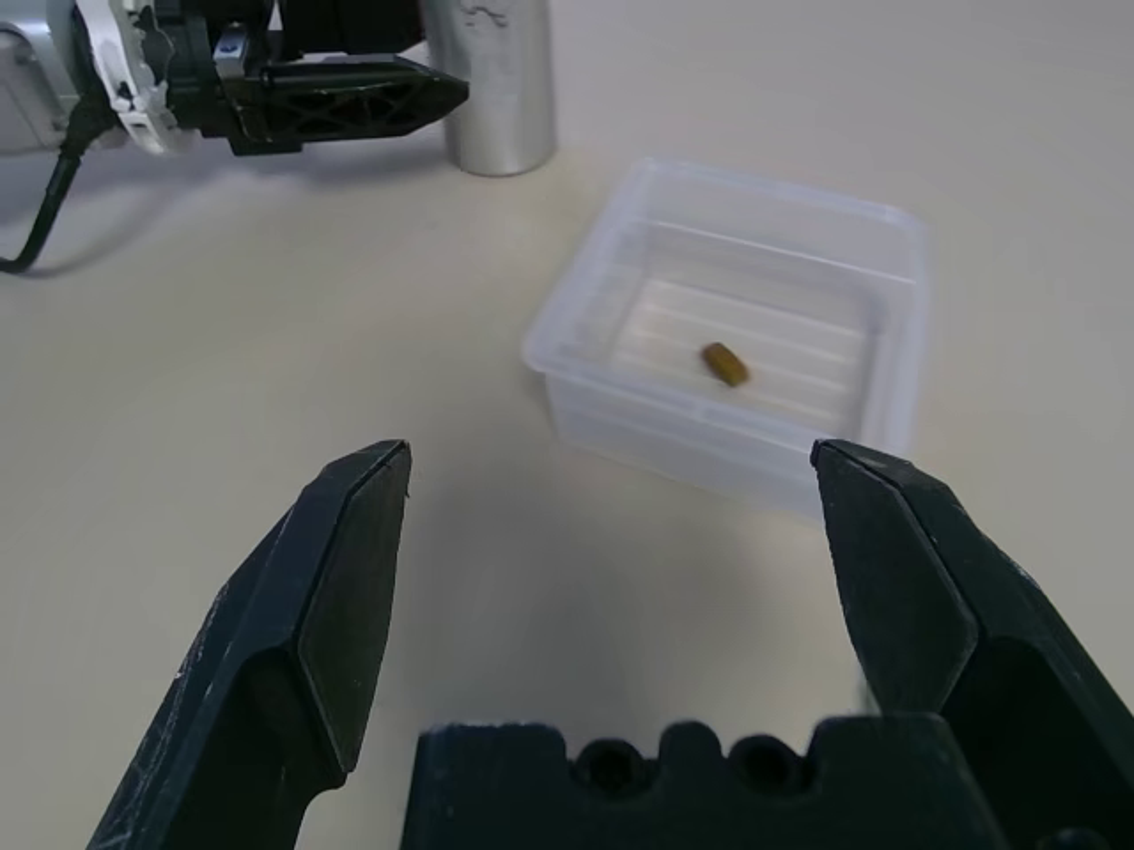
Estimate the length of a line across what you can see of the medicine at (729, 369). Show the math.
True size ≈ 1.9 cm
Endpoints: (706, 346), (744, 384)
Apparent size = √((744 − 706)² + (384 − 346)²) = 54 px
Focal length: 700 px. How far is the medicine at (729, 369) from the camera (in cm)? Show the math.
Distance = focal length × true size / apparent size = 700 × 1.9 / 54 = 24.6 cm
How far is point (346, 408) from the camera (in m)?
0.243
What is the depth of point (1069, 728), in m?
0.068
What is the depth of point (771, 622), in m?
0.187
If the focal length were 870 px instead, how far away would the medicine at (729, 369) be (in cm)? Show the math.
Distance = focal length × true size / apparent size = 870 × 1.9 / 54 = 30.6 cm
